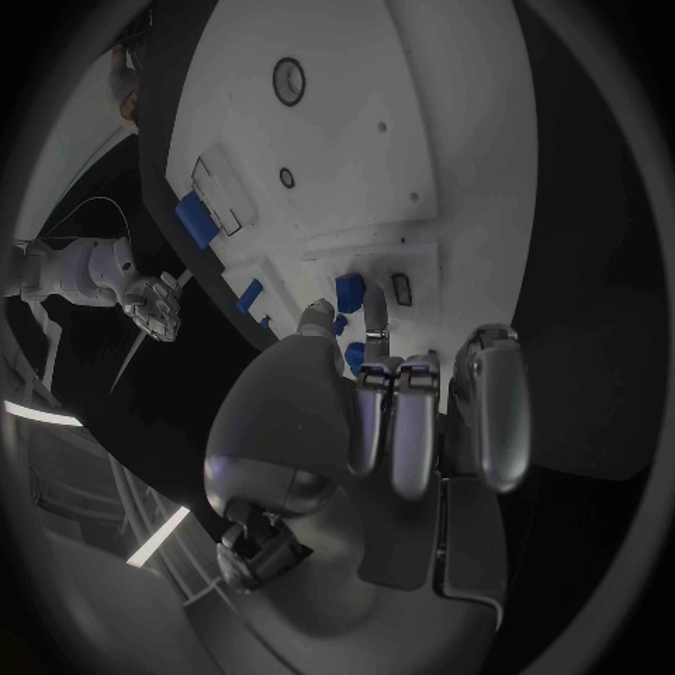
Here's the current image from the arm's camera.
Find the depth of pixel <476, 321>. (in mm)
116 millimeters

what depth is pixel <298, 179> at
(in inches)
4.1 inches

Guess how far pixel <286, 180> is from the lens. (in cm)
11.0 centimeters

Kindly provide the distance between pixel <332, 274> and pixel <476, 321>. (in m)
0.115 meters

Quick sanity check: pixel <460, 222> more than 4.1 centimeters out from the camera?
yes

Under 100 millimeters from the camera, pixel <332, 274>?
no

